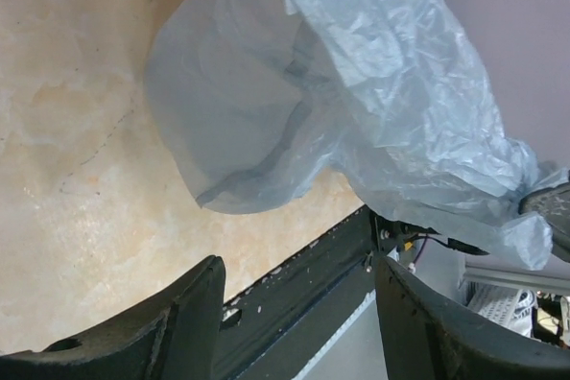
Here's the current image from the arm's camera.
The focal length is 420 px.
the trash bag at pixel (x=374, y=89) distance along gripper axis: 64 millimeters
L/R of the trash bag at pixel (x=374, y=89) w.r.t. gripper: Right
